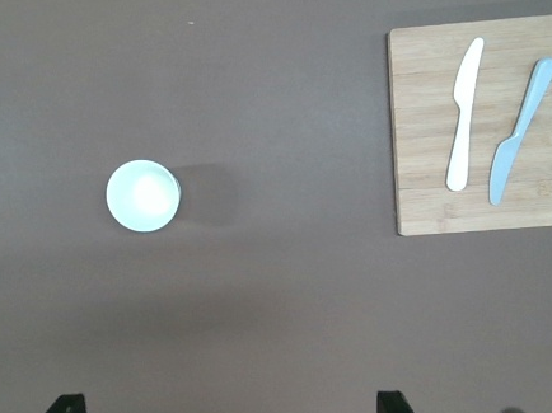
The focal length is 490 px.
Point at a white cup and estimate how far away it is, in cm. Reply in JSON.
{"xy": [143, 193], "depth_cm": 55.6}
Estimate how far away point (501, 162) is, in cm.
56.4
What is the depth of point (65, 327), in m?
0.621
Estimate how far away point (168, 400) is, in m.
0.623
